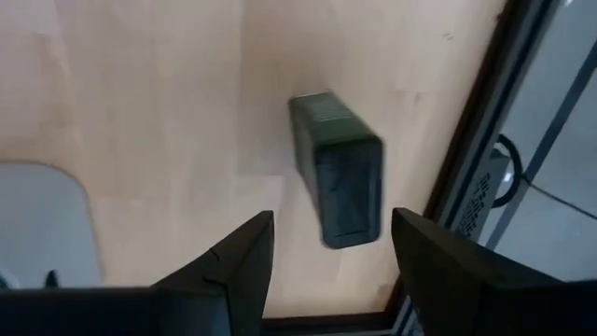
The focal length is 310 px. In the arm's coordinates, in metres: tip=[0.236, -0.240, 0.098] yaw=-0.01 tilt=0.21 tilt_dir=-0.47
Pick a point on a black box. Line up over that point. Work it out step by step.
Black box: pixel (340, 172)
Where the gripper would land: (313, 183)
Offset right in the picture ≈ 0.011 m
Offset up in the picture ≈ 0.006 m
Picture right, in the arm's axes = (cos(yaw), sin(yaw)) = (cos(-0.01), sin(-0.01)) = (1.000, -0.010)
Picture up, in the arm's axes = (-sin(yaw), cos(yaw)) = (0.010, 1.000)
Move = offset right × picture right + offset up × picture up = 0.011 × (1.000, -0.010) + 0.006 × (0.010, 1.000) = (0.011, 0.006) m
Goal = tip + move = (0.236, -0.240) + (0.011, 0.006) = (0.247, -0.234) m
Distance to move = √(0.011² + 0.006²) = 0.013 m
Lined up before the move (within 0.02 m)? 0.013 < 0.02, so yes
